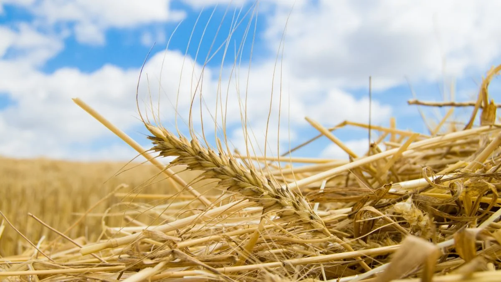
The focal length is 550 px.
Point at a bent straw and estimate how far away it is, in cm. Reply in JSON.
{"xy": [386, 154], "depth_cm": 30.1}
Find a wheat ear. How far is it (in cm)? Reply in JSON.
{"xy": [236, 179], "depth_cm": 22.1}
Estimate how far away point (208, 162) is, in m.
0.22
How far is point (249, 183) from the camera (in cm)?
22.2
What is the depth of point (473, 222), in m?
0.24
